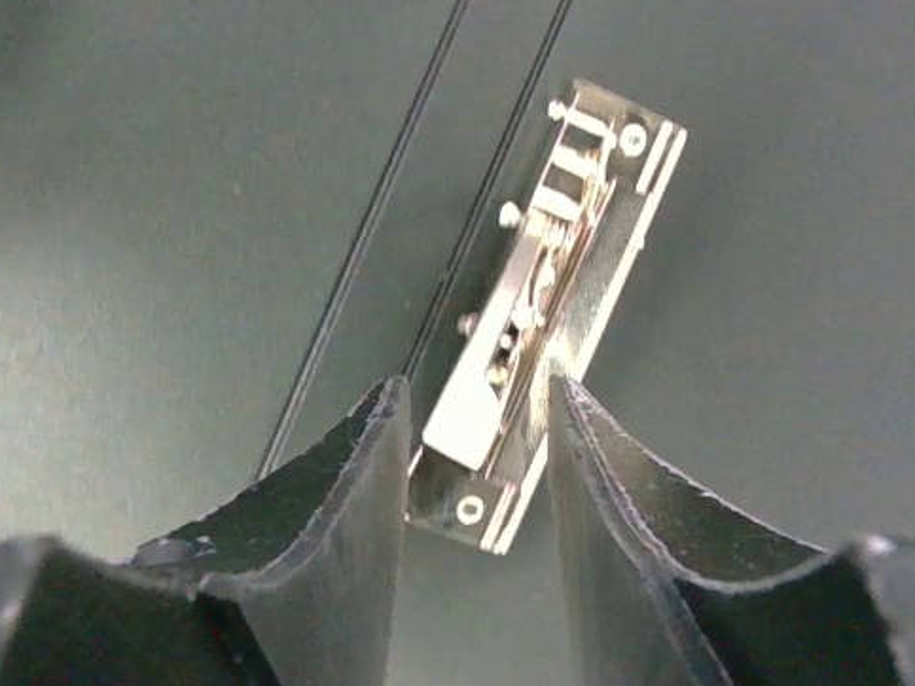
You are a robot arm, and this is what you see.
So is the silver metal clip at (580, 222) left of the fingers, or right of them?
That's right.
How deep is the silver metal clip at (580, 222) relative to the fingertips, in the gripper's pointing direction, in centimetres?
4.4 cm along the approach axis.
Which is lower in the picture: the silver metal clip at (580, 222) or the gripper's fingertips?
The gripper's fingertips are lower in the picture.
